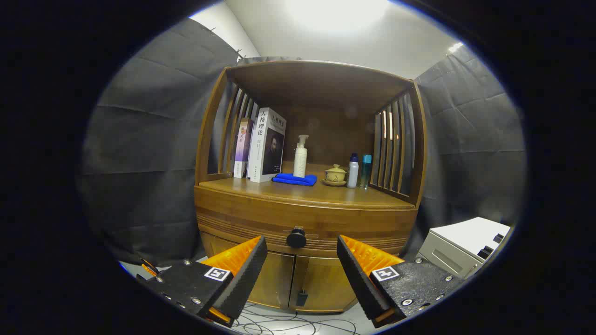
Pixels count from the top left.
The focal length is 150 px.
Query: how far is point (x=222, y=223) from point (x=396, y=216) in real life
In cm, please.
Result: About 39.1 centimetres.
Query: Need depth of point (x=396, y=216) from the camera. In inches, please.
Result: About 10.7 inches.
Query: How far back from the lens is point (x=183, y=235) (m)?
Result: About 0.693 metres.
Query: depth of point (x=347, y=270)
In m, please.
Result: About 0.098 metres.
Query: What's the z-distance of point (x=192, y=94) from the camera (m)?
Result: About 0.711 metres.
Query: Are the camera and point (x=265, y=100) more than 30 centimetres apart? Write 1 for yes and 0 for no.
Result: 1
